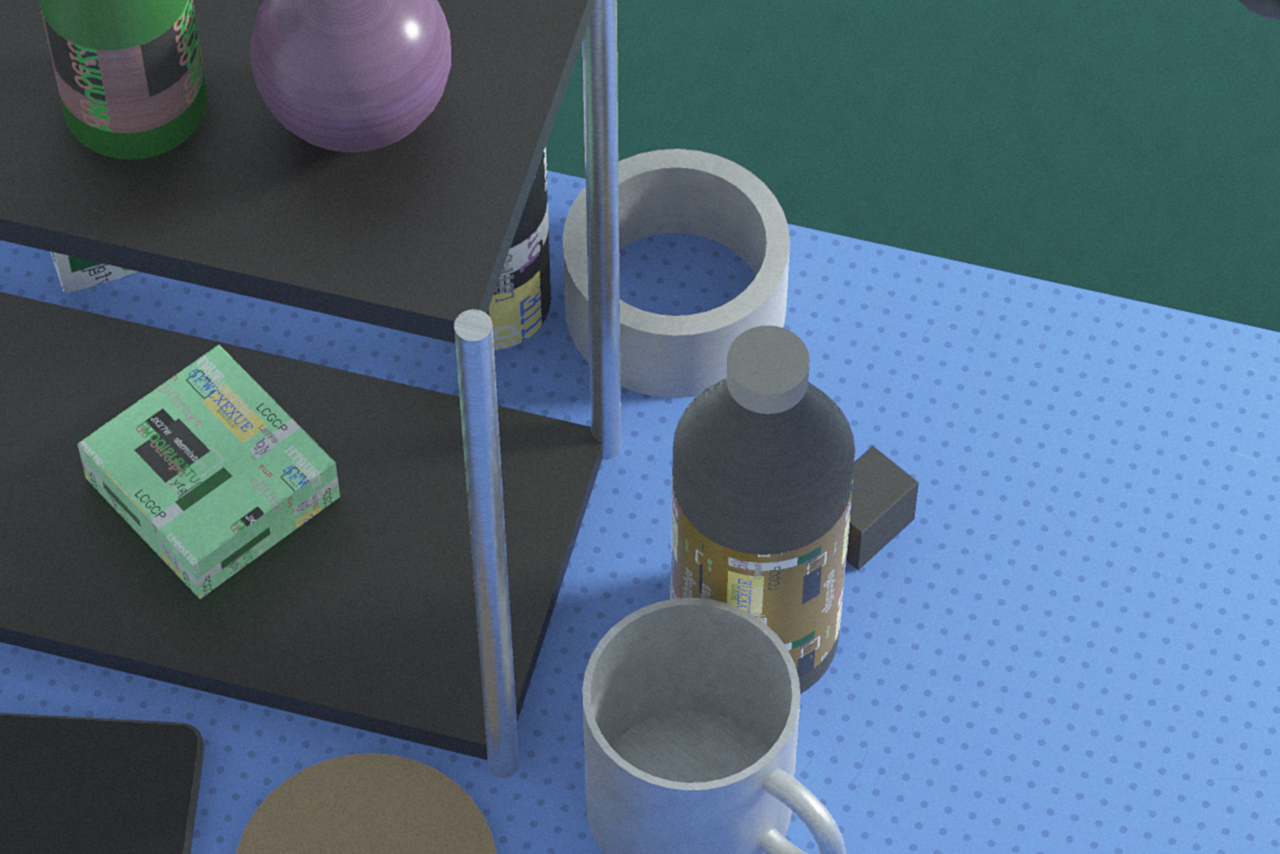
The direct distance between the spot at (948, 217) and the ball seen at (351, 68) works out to 1.00 metres.
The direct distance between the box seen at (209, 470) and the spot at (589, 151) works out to 0.23 metres.
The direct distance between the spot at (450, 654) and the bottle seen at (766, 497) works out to 0.19 metres.
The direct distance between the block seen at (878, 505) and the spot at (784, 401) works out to 0.18 metres.
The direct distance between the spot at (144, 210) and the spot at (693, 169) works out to 0.39 metres.
